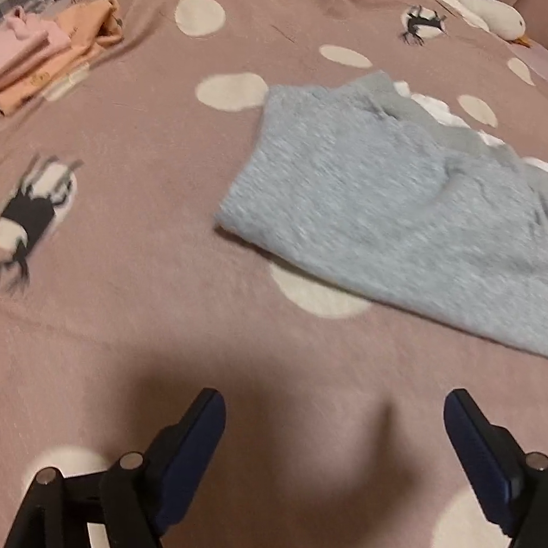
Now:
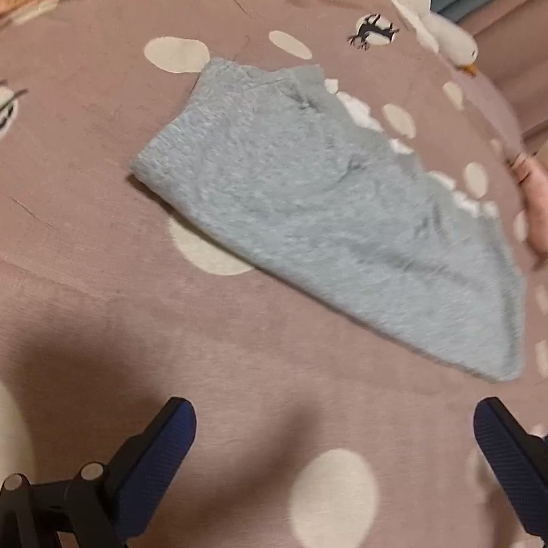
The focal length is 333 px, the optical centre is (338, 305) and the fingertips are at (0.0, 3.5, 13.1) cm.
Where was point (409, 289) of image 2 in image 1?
[534, 294]
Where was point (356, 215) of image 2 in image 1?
[468, 224]
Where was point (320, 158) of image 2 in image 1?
[415, 169]
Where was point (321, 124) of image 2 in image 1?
[406, 132]
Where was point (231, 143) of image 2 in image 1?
[319, 172]
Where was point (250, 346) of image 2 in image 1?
[380, 391]
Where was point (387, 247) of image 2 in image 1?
[506, 253]
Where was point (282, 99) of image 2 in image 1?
[358, 114]
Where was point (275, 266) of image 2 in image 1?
[395, 298]
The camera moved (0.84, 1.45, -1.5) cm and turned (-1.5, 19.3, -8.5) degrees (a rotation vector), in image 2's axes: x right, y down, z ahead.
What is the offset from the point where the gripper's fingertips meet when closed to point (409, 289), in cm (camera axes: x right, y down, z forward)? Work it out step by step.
Match in image 1: (534, 294)
Lens distortion: too large to triangulate
Depth by eye ≈ 27.4 cm
Right of the camera = (x - centre x) · depth / focal length = (409 - 338) · 27.4 / 333 = 5.8 cm
Down from the camera = (y - centre y) · depth / focal length = (289 - 305) · 27.4 / 333 = -1.3 cm
Offset = (right, down, depth) - fingertips = (5.8, -1.3, 27.4) - (0.0, 3.5, 13.1) = (5.8, -4.8, 14.3) cm
Between the fingers? no
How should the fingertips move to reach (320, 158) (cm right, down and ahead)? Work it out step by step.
Match in image 1: (415, 169)
Lens distortion: too large to triangulate
Depth by eye ≈ 25.8 cm
Right of the camera ≈ -1.5 cm
Down from the camera ≈ -12.2 cm
Offset = (right, down, depth) - fingertips = (-1.5, -12.2, 25.8) - (0.0, 3.5, 13.1) = (-1.5, -15.7, 12.7) cm
Between the fingers? no
